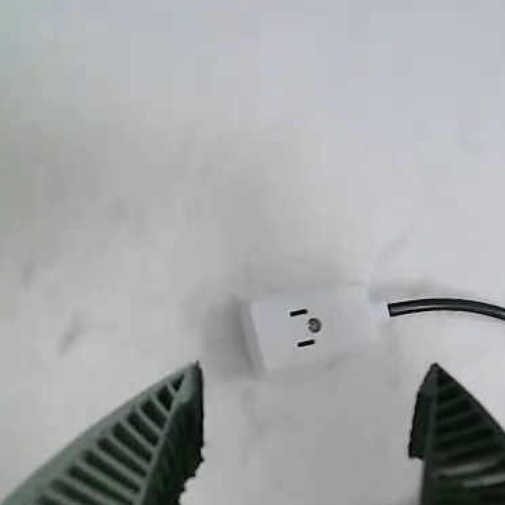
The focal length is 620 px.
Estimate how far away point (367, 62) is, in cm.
29.8
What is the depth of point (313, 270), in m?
0.270
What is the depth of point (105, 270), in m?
0.258
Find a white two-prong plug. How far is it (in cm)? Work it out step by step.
Pixel: (315, 326)
Endpoints: (246, 339), (372, 311)
Apparent size = sqrt((372 - 246)**2 + (339 - 311)**2) = 129 px
Physical size ~ 5.5 cm
Depth = focal length * physical size / apparent size = 620 * 5.5 / 129 = 26.4 cm
